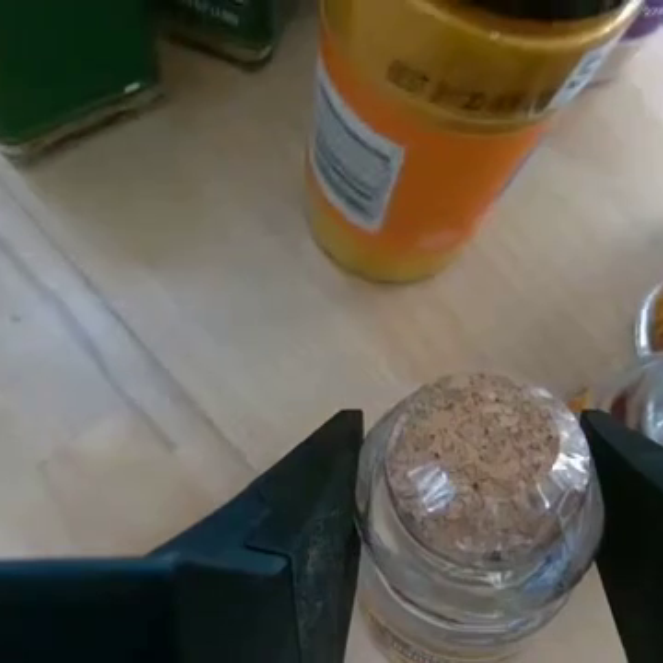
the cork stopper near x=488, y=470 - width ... 2.9 cm
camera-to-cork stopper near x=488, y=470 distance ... 8.5 cm
